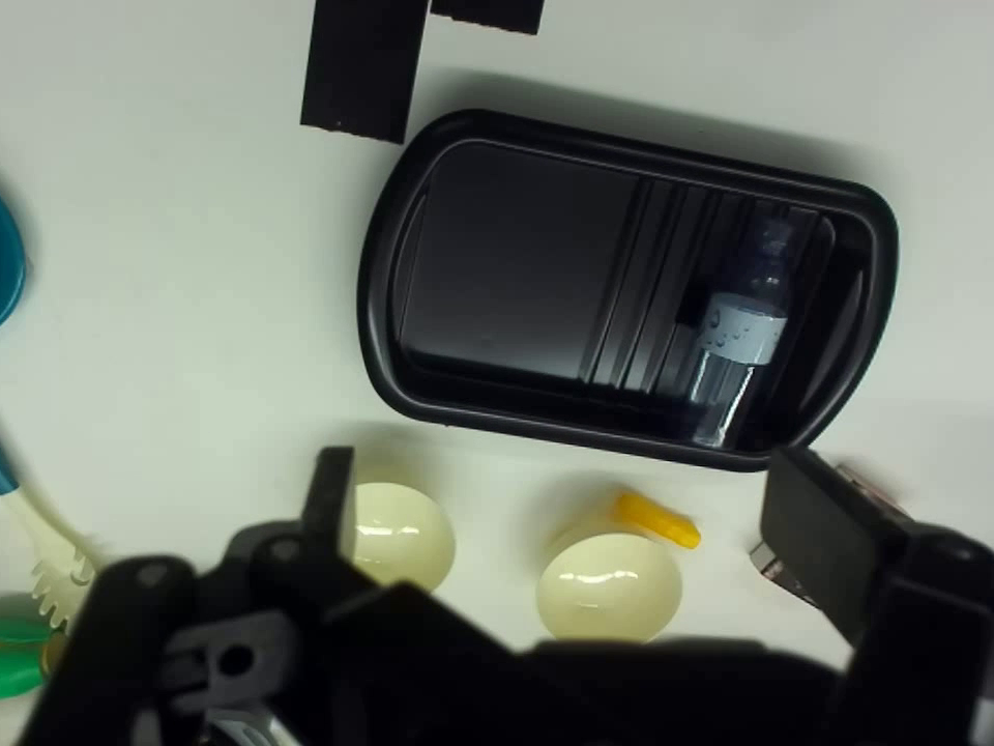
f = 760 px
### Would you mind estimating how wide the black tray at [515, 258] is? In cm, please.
roughly 15.0 cm

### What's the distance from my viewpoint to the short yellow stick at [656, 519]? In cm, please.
roughly 43.3 cm

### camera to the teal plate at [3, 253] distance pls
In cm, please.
roughly 36.5 cm

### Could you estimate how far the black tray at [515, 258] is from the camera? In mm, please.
roughly 372 mm

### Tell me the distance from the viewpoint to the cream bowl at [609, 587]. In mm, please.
roughly 434 mm

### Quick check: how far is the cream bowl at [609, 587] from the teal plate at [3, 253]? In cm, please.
roughly 36.5 cm

